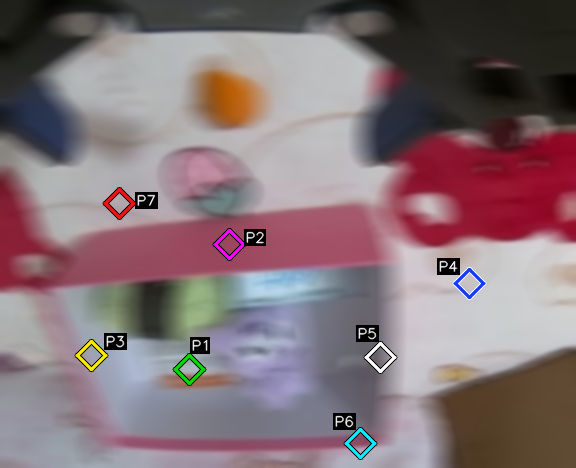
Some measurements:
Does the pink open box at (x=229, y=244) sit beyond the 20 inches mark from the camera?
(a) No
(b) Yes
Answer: a
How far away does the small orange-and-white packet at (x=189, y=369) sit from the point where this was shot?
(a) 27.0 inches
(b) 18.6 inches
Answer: b
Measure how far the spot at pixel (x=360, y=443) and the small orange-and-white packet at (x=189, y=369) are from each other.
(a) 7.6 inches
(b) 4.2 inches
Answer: a
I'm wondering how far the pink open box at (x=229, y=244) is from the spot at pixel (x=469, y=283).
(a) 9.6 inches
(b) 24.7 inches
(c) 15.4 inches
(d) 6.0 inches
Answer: a
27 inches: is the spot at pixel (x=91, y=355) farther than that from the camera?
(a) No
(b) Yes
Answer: a
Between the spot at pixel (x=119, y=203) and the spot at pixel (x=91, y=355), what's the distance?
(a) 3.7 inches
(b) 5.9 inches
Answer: b
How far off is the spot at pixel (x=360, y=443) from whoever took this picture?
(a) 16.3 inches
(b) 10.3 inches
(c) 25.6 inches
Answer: a
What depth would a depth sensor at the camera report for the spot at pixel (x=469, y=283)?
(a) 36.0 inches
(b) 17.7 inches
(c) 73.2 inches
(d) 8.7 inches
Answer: b
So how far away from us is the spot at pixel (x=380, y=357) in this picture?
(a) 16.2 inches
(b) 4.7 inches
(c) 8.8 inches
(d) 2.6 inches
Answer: a
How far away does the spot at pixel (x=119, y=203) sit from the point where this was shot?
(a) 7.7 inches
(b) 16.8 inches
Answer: b
